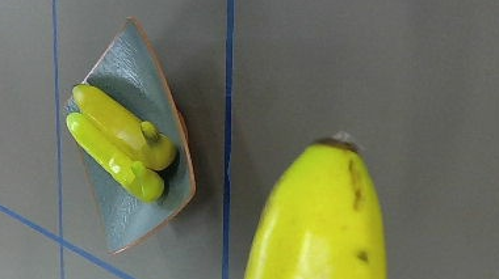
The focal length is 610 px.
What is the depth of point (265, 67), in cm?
58.2
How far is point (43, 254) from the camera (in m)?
1.032
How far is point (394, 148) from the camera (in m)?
0.481
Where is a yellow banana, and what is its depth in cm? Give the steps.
Location: (133, 135)
Edges: (111, 139), (132, 114)
Size in the image = √((132 − 111)² + (139 − 114)²) = 33 px
True size ≈ 3.7 cm
Distance from the camera = focal length × true size ÷ size in the image = 610 × 3.7 ÷ 33 = 68.4 cm
